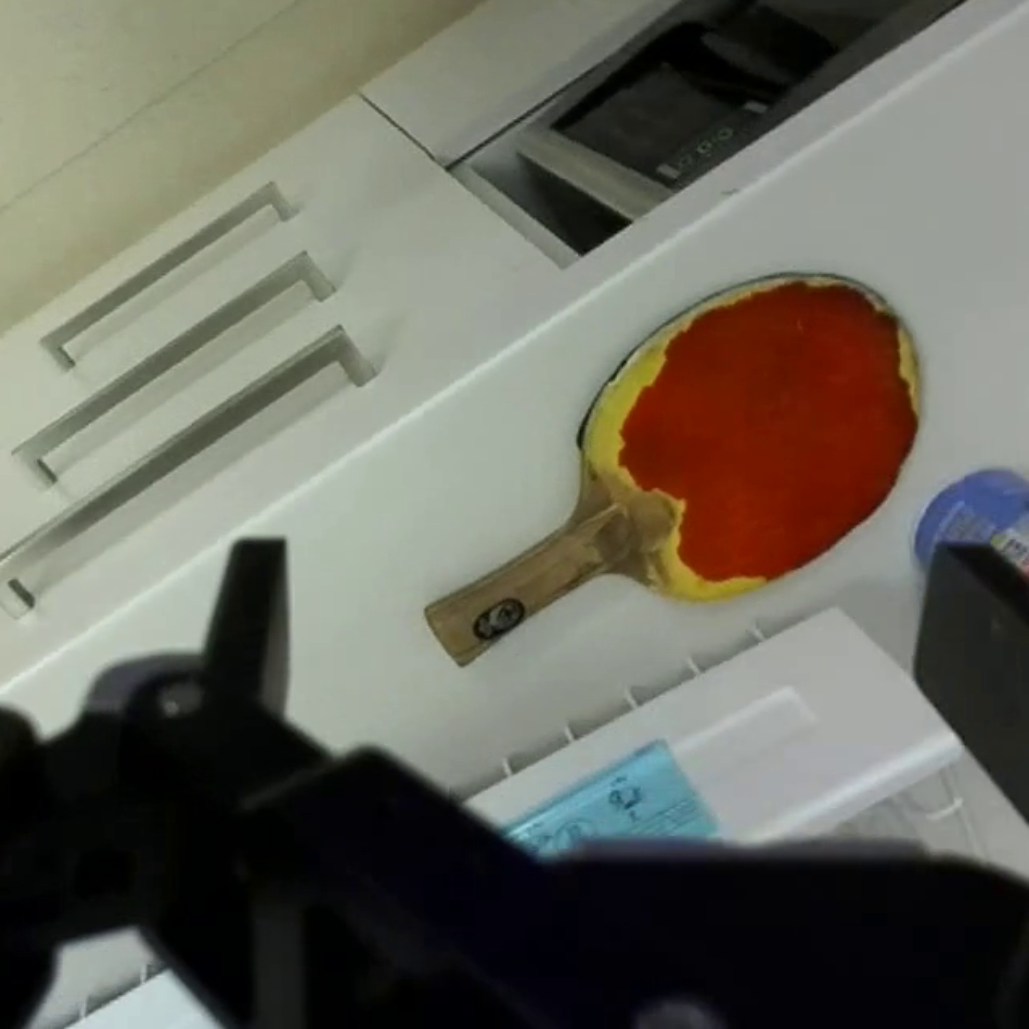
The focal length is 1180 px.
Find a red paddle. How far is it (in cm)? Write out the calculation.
Position in the image: (775, 416)
Opposite edges: (434, 630), (908, 338)
Span in the image = √((908 − 434)² + (630 − 338)²) = 557 px
Physical span ≈ 25.4 cm
Distance from the camera = focal length × physical span ÷ span in the image = 1180 × 25.4 ÷ 557 = 53.8 cm
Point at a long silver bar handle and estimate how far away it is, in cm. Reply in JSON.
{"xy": [163, 479], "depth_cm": 63.0}
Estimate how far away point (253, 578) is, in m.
0.14
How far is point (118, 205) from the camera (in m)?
1.41
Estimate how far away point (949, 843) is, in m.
0.51
